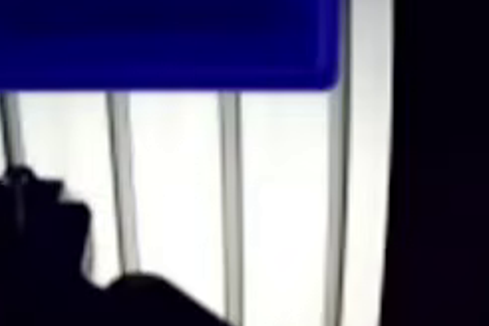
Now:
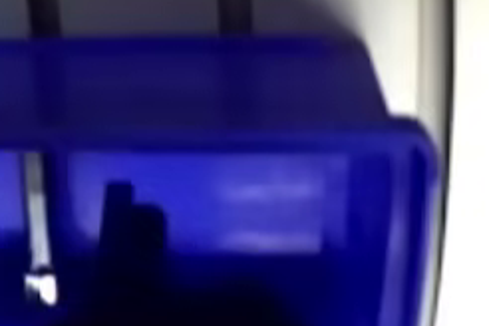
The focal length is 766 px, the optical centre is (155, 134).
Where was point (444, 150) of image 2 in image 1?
out of view
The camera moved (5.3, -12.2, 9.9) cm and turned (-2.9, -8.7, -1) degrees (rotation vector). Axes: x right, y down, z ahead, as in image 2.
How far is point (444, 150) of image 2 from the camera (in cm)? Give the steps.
Match in image 1: out of view, so can't triangulate
Depth by eye ≈ 19.5 cm
